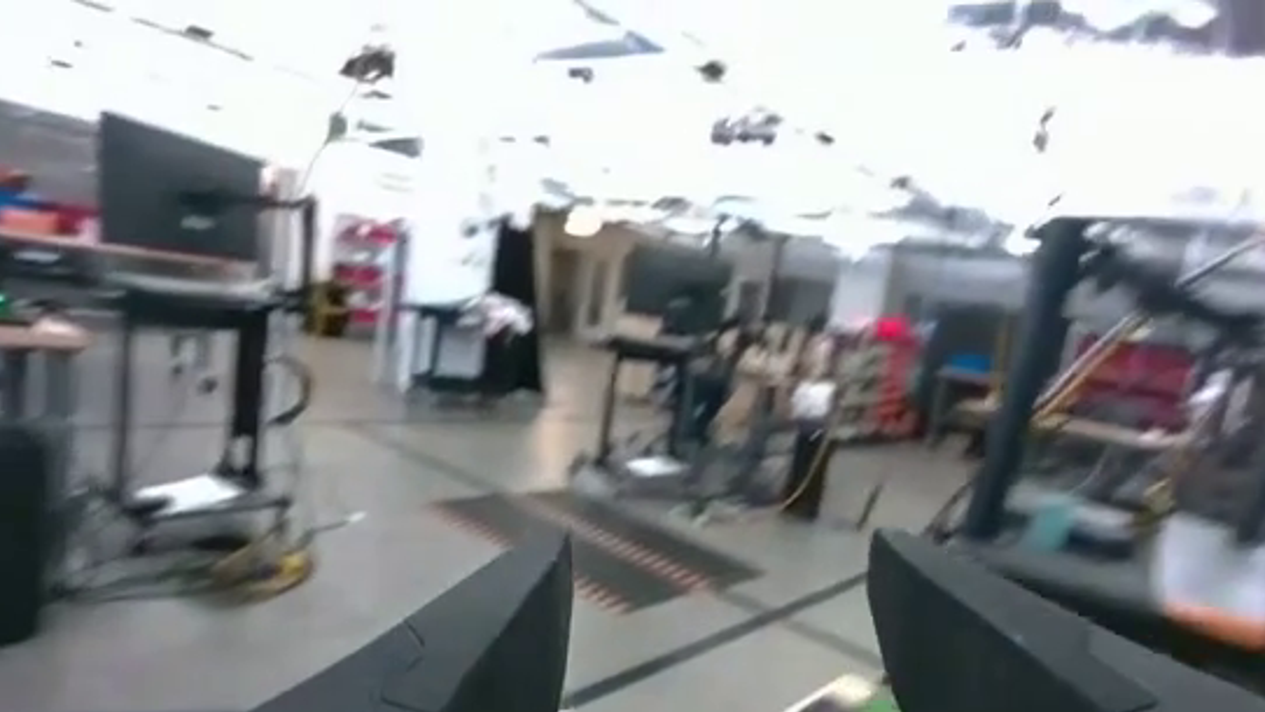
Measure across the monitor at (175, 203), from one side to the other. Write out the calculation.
True span: about 39.4 cm
Edges: (170, 249), (184, 136)
Span in the image = sqrt((184 - 170)^2 + (249 - 136)^2) = 114 px
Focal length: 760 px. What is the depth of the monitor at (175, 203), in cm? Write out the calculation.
Distance from the camera = focal length * true span / span in the image = 760 * 39.4 / 114 = 262.7 cm
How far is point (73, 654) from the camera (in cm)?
200.1
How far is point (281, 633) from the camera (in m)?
2.285
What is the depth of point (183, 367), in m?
4.254
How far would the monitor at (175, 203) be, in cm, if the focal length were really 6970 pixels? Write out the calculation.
Distance from the camera = focal length * true span / span in the image = 6970 * 39.4 / 114 = 2408.9 cm
